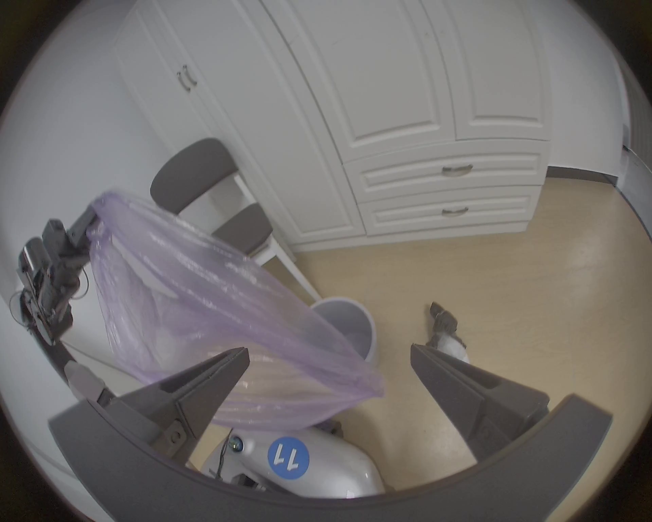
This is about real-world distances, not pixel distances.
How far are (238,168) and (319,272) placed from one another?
0.64 m

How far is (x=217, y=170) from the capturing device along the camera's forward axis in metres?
0.61

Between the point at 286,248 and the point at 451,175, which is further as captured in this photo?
the point at 286,248

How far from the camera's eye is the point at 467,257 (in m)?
0.62

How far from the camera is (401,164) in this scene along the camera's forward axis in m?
0.53

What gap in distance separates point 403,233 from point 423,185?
0.865 ft

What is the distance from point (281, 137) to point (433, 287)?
80.1 cm

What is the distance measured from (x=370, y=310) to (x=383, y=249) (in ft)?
1.07

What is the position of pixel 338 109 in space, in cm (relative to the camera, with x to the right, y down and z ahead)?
(3.9, -47.0, 44.3)

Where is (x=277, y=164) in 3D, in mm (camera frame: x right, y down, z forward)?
(-197, -390, 641)

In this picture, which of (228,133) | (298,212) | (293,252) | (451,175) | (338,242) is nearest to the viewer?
(451,175)

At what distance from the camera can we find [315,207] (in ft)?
2.55

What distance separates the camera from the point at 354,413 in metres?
0.45

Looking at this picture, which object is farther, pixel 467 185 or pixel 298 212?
pixel 298 212

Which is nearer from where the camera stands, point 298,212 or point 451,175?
point 451,175

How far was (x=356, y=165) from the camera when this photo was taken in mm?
583

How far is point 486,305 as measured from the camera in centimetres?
48.1

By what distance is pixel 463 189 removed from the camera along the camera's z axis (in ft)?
1.73

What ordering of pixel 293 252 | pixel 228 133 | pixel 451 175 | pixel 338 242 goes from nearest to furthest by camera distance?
pixel 451 175 → pixel 228 133 → pixel 338 242 → pixel 293 252

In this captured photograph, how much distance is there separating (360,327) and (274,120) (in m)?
0.76

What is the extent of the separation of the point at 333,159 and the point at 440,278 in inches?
24.08

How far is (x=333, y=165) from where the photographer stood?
23.70 inches

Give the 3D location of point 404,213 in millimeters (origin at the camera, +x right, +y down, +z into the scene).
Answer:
(327, -202, 691)
